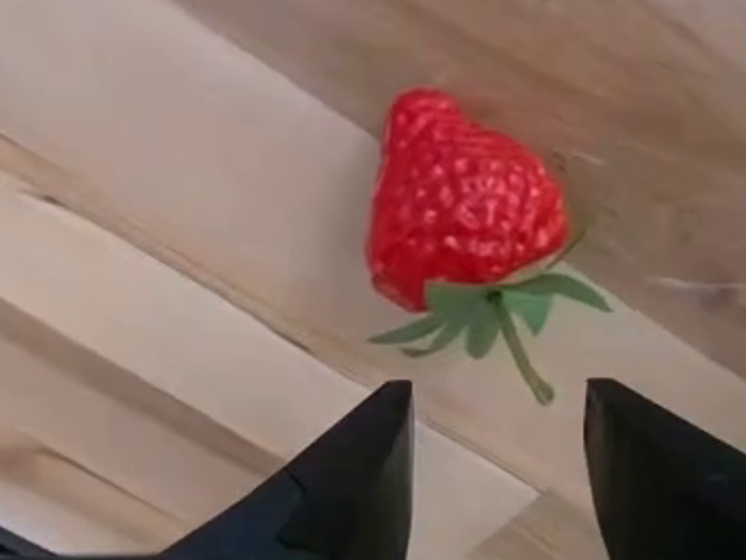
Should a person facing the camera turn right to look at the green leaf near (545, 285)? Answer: no
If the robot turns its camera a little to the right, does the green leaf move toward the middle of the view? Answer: yes
